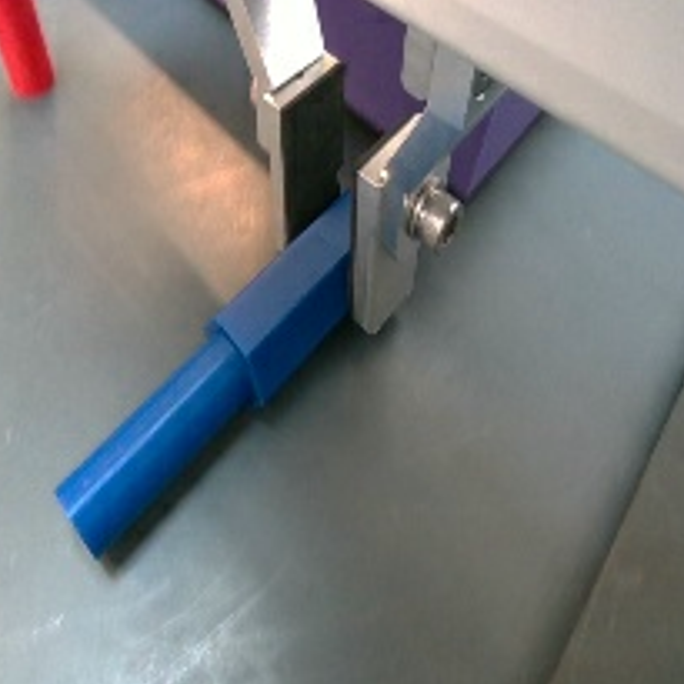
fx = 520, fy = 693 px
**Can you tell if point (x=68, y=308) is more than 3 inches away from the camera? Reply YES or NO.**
YES

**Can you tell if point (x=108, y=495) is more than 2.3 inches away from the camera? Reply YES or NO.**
YES

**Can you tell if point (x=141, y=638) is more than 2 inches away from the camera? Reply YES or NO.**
YES

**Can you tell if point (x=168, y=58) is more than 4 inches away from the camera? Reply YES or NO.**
YES

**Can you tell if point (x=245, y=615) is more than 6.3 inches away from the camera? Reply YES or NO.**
NO

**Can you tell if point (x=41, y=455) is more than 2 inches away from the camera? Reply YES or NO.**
YES

